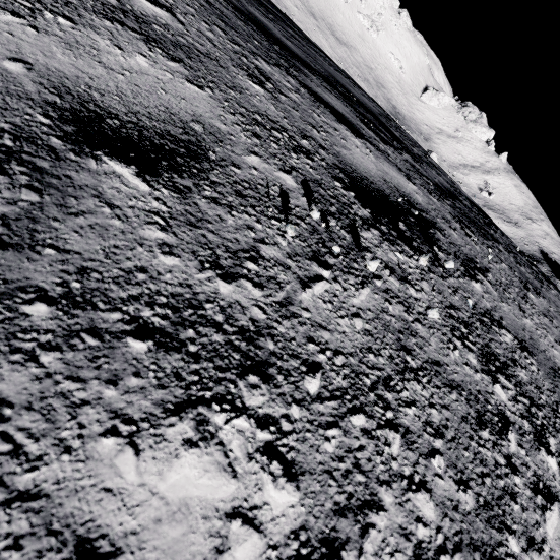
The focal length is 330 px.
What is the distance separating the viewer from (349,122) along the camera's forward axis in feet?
8.59

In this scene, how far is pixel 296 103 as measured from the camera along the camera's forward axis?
6.45ft

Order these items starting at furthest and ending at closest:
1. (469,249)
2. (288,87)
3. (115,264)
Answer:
(469,249) → (288,87) → (115,264)

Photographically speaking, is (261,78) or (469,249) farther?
(469,249)

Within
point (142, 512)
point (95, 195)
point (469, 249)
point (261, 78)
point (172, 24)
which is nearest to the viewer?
point (142, 512)

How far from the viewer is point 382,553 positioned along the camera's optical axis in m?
0.68

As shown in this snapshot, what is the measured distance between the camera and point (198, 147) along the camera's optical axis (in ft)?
3.49

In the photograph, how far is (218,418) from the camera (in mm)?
634

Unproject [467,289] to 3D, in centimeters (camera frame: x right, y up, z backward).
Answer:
(110, -5, -196)

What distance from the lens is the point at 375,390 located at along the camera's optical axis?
933 millimetres

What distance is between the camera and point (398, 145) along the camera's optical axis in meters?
3.76

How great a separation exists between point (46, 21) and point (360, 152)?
177 centimetres

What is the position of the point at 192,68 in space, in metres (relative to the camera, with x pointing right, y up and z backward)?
(-0.37, 0.90, -1.37)

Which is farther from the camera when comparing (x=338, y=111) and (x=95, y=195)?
(x=338, y=111)

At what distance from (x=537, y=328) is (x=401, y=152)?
6.92ft

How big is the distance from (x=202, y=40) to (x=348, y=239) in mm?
1266

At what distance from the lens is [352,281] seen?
3.91 feet

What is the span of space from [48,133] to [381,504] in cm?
116

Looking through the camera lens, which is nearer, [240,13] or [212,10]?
[212,10]

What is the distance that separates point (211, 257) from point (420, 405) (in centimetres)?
78

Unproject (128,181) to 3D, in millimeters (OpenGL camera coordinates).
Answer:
(-390, 254, -821)

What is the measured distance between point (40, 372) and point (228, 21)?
246cm

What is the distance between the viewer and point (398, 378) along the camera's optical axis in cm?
104
